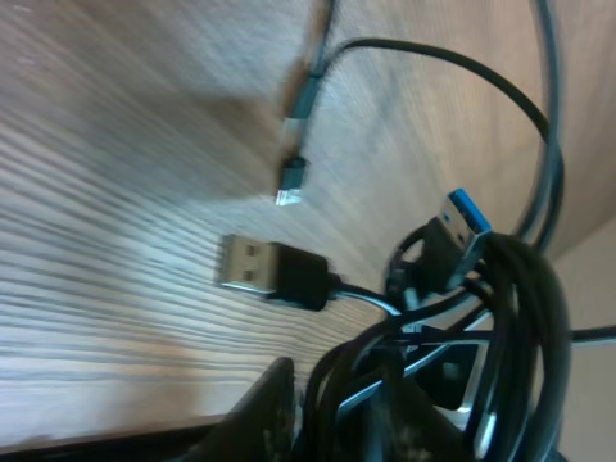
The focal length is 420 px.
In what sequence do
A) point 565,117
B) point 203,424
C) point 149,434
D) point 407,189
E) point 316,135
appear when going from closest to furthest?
point 316,135, point 407,189, point 565,117, point 149,434, point 203,424

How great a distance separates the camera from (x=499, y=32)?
0.722 ft

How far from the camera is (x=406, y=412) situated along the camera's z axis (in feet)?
0.22

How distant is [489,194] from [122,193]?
1.040 ft

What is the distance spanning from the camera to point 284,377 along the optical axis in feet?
0.27

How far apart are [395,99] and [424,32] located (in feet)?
0.12

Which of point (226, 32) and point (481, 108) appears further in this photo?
point (481, 108)

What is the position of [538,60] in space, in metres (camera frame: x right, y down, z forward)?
(0.150, -0.111, 0.258)

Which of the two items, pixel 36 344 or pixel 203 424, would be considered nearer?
pixel 36 344

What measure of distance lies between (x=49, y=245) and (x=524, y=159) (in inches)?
14.16

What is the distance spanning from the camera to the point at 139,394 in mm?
327

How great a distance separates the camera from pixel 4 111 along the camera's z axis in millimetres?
138

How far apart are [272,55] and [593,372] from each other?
844 millimetres

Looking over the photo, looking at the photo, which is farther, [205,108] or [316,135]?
[316,135]

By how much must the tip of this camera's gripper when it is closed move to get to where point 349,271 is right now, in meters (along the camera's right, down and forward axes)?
(0.028, 0.000, 0.255)

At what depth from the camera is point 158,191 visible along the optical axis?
0.19 meters

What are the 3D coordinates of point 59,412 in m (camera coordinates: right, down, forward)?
(-0.164, 0.120, 0.288)

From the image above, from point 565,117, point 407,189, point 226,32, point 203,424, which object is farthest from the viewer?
point 203,424

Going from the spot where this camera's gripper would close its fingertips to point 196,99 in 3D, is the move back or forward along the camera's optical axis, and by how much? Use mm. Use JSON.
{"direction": "forward", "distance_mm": 71}

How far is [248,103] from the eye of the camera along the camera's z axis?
17.9cm

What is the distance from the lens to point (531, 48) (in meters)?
0.24

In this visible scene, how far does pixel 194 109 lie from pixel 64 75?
4.5cm

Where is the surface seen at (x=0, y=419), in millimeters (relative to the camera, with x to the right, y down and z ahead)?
(-182, 112, 261)

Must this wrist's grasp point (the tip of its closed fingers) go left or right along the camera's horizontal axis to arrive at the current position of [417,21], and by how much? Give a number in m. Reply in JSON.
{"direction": "right", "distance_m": 0.044}

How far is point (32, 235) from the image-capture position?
17.7cm

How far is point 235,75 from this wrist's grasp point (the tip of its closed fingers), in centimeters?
12.4

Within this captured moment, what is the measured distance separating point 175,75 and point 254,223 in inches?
4.04
